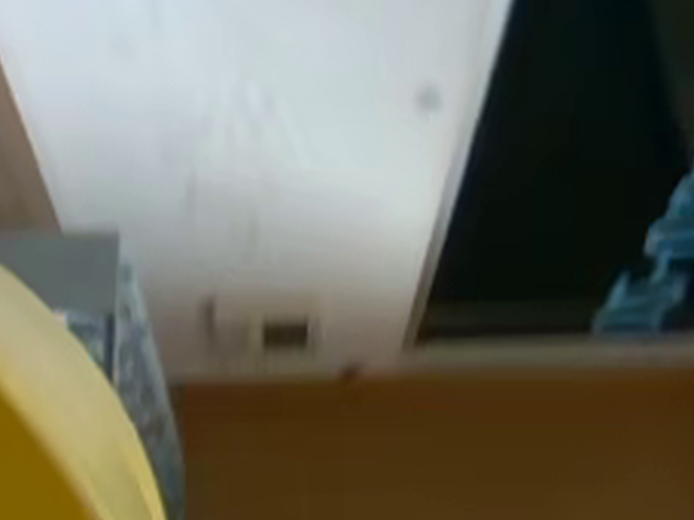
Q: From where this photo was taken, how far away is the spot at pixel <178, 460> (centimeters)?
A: 110.9 cm
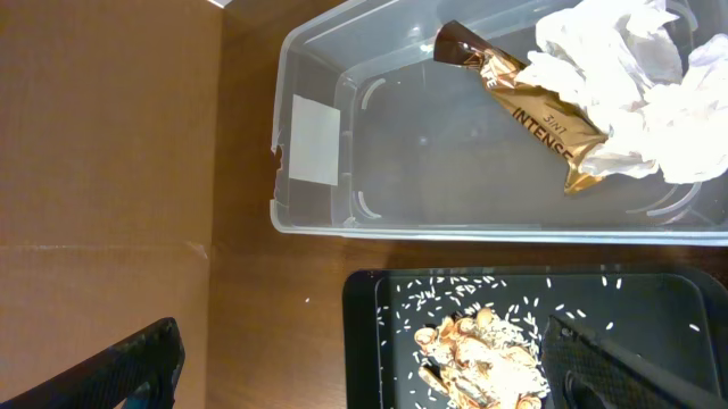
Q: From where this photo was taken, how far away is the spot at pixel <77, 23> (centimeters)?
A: 47.6 cm
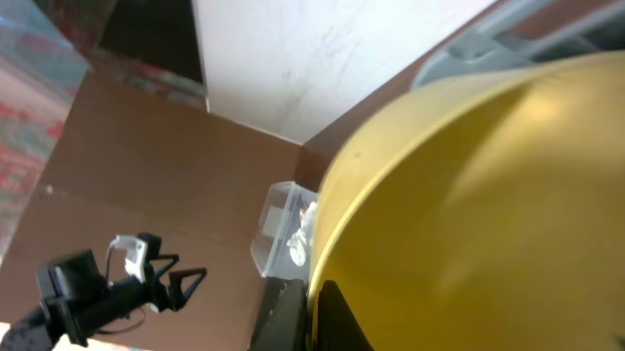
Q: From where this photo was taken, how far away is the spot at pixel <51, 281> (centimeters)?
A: 46.9 cm
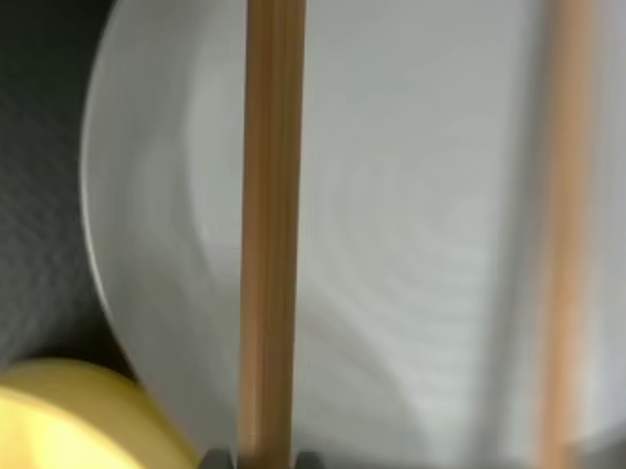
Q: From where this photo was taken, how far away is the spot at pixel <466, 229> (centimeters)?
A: 16.1 cm
